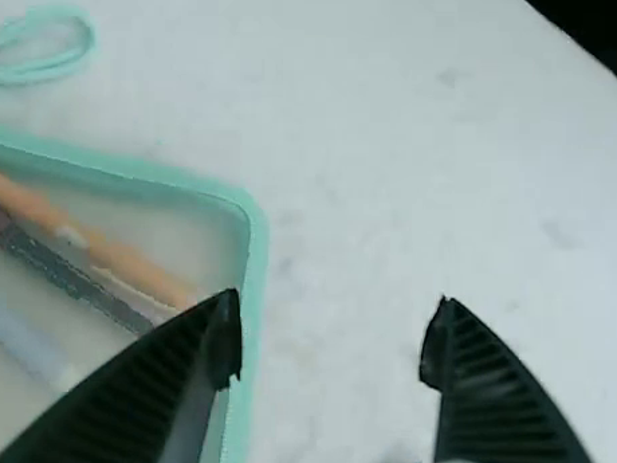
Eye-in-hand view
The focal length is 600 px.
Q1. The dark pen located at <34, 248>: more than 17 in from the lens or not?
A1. No.

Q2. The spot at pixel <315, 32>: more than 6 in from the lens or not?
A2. Yes.

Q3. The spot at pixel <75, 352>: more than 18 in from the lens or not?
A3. No.

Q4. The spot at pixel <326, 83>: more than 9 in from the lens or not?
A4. Yes.

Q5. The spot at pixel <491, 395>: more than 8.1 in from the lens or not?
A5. No.

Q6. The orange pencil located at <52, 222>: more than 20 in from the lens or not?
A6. No.

